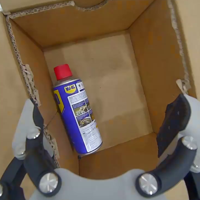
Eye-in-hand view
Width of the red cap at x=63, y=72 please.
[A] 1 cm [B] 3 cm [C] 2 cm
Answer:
B
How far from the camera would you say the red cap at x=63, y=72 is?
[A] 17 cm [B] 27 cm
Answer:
B
